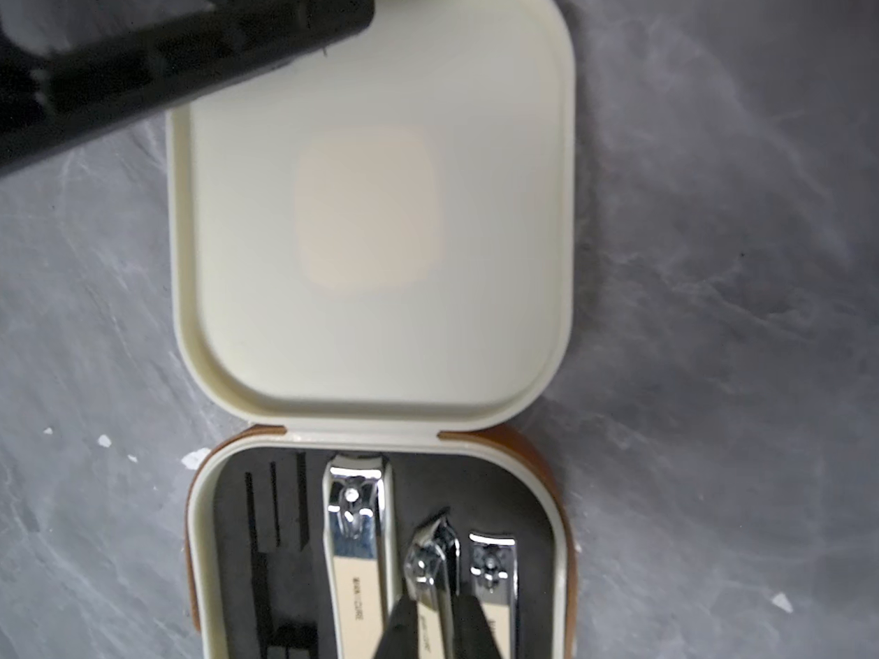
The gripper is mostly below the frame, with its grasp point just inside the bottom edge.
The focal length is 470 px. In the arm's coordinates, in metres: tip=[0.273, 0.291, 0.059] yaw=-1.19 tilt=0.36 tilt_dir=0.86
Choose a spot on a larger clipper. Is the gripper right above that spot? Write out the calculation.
Larger clipper: at (358, 549)
Going straight down, the gripper lands at: (435, 541)
Error right in the picture: about -0.020 m
Error up in the picture: about -0.003 m
Picture right, in the arm's axes = (cos(yaw), sin(yaw)) = (cos(-1.19), sin(-1.19)) = (0.372, -0.928)
Picture up, in the arm's axes = (-sin(yaw), cos(yaw)) = (0.928, 0.372)
Move = error right * picture right + error up * picture up = -0.020 * (0.372, -0.928) + (-0.003) * (0.928, 0.372) = (-0.010, 0.017) m
New position = tip + move = (0.273, 0.291) + (-0.010, 0.017) = (0.263, 0.308) m
Distance to move = sqrt((-0.010)^2 + 0.017^2) = 0.01972 m
Lined up (within 0.02 m)? 0.01972 < 0.02, so yes
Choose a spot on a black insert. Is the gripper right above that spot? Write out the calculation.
Black insert: at (283, 584)
Going straight down, the gripper lands at: (435, 541)
Error right in the picture: about -0.045 m
Error up in the picture: about -0.019 m
Picture right, in the arm's axes = (cos(yaw), sin(yaw)) = (cos(-1.19), sin(-1.19)) = (0.372, -0.928)
Picture up, in the arm's axes = (-sin(yaw), cos(yaw)) = (0.928, 0.372)
Move = error right * picture right + error up * picture up = -0.045 * (0.372, -0.928) + (-0.019) * (0.928, 0.372) = (-0.034, 0.035) m
New position = tip + move = (0.273, 0.291) + (-0.034, 0.035) = (0.239, 0.326) m
Distance to move = sqrt((-0.034)^2 + 0.035^2) = 0.049 m
Lined up (within 0.02 m)? 0.049 >= 0.02, so no
